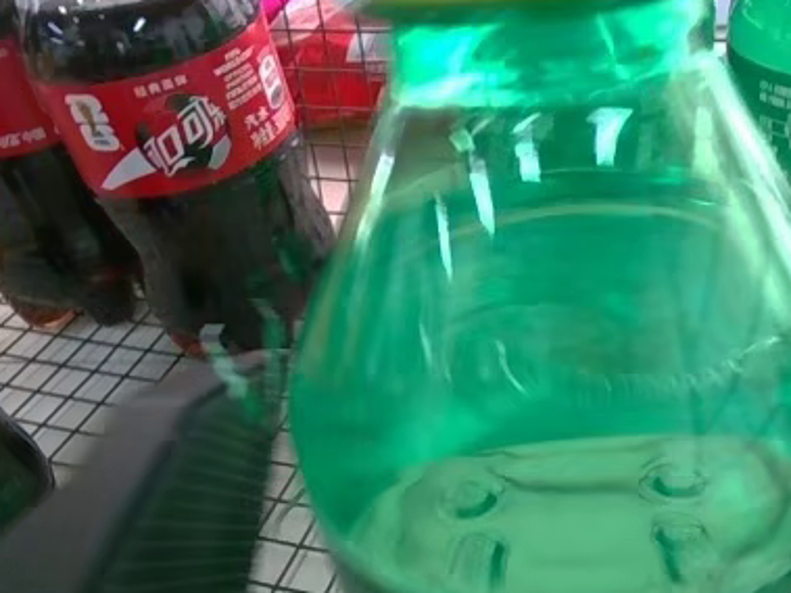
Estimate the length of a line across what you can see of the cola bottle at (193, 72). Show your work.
Actual span ≈ 5.9 cm
Endpoints: (55, 116), (272, 48)
Span in pixels = √((272 − 55)² + (116 − 48)²) = 227 px
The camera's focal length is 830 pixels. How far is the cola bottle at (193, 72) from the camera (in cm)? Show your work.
Distance = focal length × actual span / span in pixels = 830 × 5.9 / 227 = 21.6 cm
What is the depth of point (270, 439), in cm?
9.2
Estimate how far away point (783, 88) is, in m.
0.174
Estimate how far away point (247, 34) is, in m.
0.221
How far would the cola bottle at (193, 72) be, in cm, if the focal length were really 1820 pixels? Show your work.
Distance = focal length × actual span / span in pixels = 1820 × 5.9 / 227 = 47.3 cm
